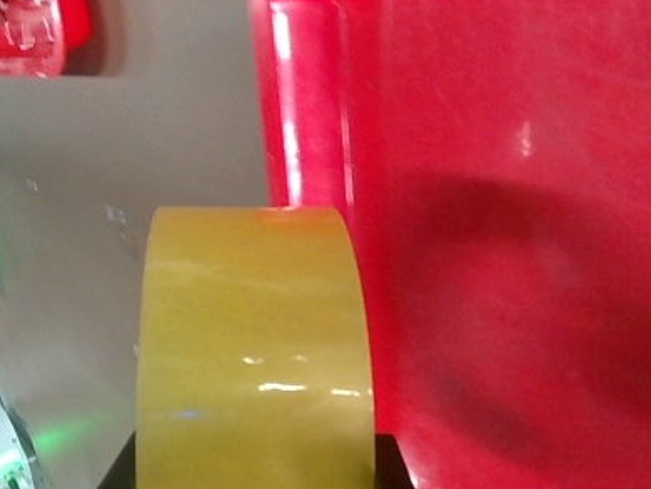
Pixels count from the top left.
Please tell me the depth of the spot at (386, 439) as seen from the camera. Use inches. 6.0 inches or so.
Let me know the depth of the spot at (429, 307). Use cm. The camera is 27.4 centimetres from the spot at (429, 307).
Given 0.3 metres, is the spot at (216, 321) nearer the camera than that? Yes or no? yes
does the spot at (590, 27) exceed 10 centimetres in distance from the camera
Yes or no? yes
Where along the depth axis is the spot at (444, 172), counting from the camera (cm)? The depth is 24.7 centimetres.
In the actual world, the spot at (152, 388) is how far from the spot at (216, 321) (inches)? Around 0.6 inches.
